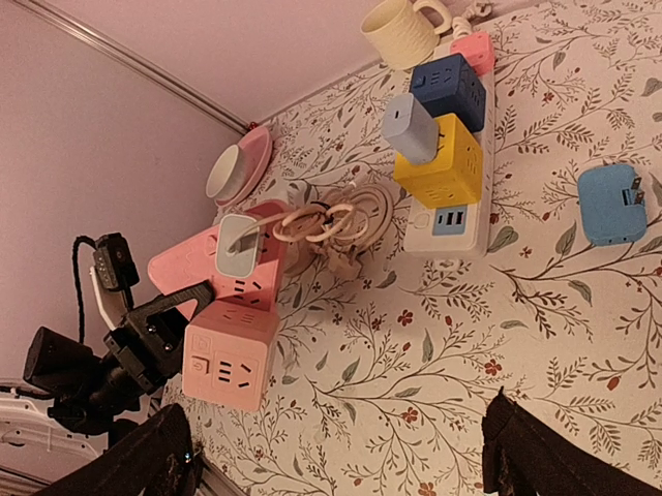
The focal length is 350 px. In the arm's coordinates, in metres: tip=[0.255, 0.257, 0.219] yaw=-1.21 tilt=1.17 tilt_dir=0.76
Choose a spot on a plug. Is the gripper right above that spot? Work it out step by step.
Plug: at (612, 206)
Spot straight below the gripper: (523, 417)
Offset right in the picture ≈ 0.119 m
Offset up in the picture ≈ 0.131 m
Picture right, in the arm's axes = (cos(yaw), sin(yaw)) = (cos(-1.21), sin(-1.21)) = (0.353, -0.936)
Picture up, in the arm's axes = (-sin(yaw), cos(yaw)) = (0.936, 0.353)
Move = offset right × picture right + offset up × picture up = 0.119 × (0.353, -0.936) + 0.131 × (0.936, 0.353) = (0.165, -0.065) m
New position = tip + move = (0.255, 0.257) + (0.165, -0.065) = (0.420, 0.192) m
Length of the move = √(0.165² + (-0.065)²) = 0.177 m
Lined up (within 0.02 m)? 0.177 ≥ 0.02, so no
